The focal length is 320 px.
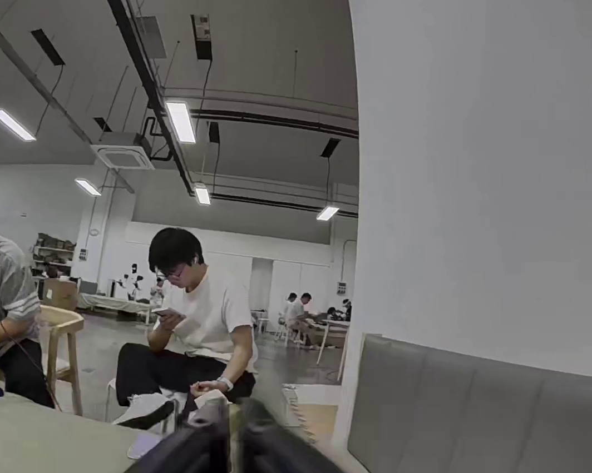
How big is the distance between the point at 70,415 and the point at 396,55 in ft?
6.034

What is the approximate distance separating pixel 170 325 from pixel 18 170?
11.088m

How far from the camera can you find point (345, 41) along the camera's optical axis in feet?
16.279

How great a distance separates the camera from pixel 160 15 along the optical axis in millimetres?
4271

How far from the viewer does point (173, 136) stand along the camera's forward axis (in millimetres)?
5363

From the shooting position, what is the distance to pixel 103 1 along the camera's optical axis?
3.648m

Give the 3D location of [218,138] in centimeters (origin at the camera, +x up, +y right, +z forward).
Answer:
(281.5, -209.3, 851.7)

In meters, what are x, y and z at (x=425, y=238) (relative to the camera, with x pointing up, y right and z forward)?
(-0.001, 0.405, 0.945)

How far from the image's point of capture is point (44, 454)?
44.2 centimetres

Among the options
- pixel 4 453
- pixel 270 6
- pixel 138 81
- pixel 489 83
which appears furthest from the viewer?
pixel 138 81

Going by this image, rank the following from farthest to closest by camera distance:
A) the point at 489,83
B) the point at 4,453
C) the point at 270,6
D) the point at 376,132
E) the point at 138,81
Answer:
the point at 138,81, the point at 270,6, the point at 376,132, the point at 489,83, the point at 4,453

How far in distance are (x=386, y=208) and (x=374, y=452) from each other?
2.909 feet

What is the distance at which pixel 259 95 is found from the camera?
657.6 cm

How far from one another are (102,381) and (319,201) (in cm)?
845.3

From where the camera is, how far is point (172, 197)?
8.765 metres

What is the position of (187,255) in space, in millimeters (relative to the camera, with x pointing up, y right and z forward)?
(-75, -430, 1203)

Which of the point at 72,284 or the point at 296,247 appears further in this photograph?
the point at 296,247

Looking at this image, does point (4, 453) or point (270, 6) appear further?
point (270, 6)

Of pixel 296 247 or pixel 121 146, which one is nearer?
pixel 121 146

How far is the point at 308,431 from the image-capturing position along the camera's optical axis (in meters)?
1.994

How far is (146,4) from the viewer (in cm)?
396.7

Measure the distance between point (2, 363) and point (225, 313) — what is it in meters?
0.956

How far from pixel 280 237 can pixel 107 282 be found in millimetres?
5194
